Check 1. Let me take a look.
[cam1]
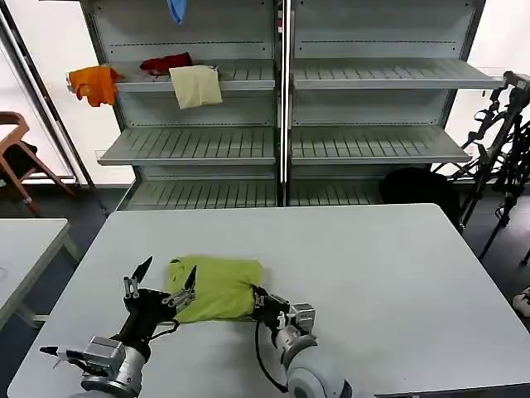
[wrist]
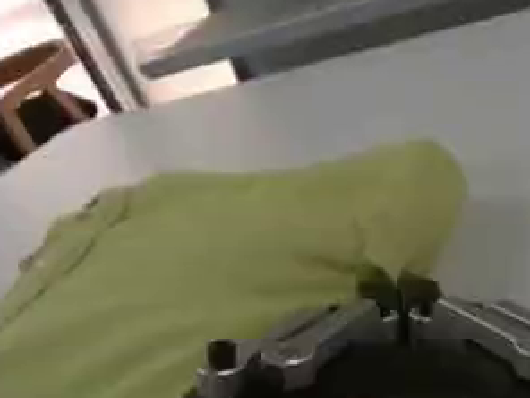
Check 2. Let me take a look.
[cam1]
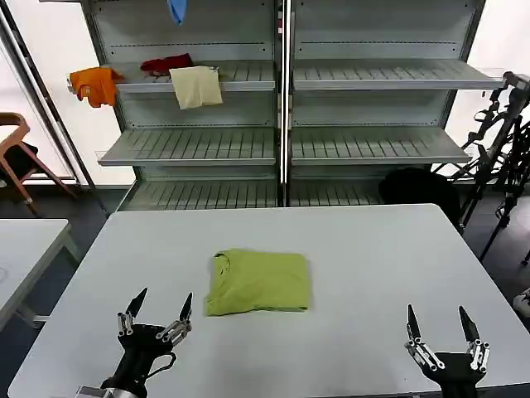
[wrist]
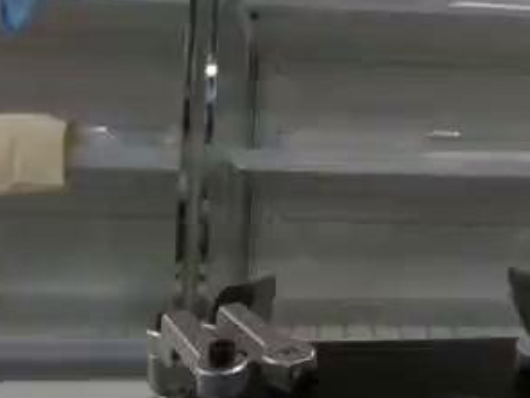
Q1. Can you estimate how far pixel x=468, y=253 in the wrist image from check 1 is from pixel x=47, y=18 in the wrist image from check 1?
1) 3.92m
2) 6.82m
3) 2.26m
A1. 3) 2.26m

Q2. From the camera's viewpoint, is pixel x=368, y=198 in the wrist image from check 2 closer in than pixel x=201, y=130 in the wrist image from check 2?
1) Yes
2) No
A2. 2) No

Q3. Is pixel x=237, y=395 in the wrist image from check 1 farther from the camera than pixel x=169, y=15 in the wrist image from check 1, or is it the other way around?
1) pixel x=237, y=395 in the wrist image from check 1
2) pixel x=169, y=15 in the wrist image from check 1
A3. 2) pixel x=169, y=15 in the wrist image from check 1

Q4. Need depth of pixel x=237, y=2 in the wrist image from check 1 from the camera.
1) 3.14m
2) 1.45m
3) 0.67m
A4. 2) 1.45m

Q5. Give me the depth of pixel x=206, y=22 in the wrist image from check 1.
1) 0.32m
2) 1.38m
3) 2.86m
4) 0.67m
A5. 2) 1.38m

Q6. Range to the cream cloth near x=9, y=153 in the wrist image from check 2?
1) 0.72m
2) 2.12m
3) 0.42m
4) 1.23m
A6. 4) 1.23m

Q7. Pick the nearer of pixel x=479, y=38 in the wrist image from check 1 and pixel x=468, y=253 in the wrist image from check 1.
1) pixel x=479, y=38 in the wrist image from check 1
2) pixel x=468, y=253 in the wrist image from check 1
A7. 2) pixel x=468, y=253 in the wrist image from check 1

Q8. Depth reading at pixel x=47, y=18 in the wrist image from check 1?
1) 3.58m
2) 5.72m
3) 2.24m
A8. 3) 2.24m

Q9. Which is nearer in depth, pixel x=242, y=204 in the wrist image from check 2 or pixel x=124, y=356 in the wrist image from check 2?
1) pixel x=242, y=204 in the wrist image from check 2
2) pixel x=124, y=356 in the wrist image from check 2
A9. 2) pixel x=124, y=356 in the wrist image from check 2

